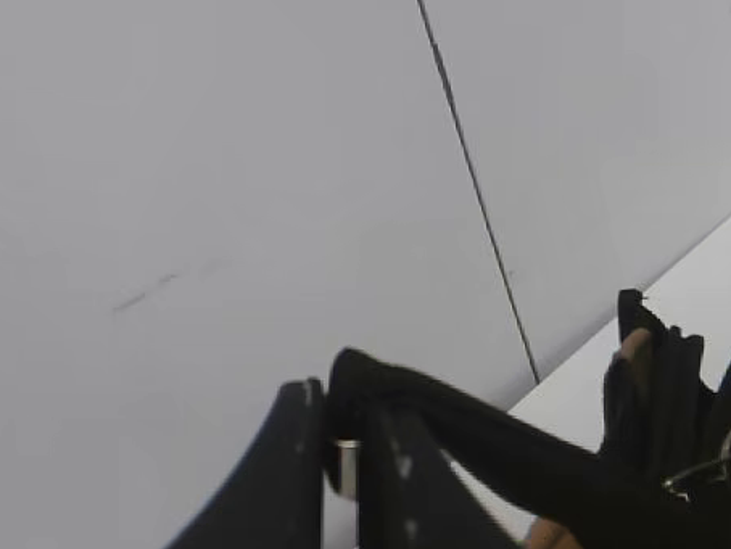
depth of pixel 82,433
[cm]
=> 45.2 cm
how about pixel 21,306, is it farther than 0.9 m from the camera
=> no
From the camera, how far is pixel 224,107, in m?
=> 0.461 m
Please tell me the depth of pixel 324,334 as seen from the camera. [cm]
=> 53.8 cm
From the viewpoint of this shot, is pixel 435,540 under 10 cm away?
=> yes
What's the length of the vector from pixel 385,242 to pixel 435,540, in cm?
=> 47.7 cm
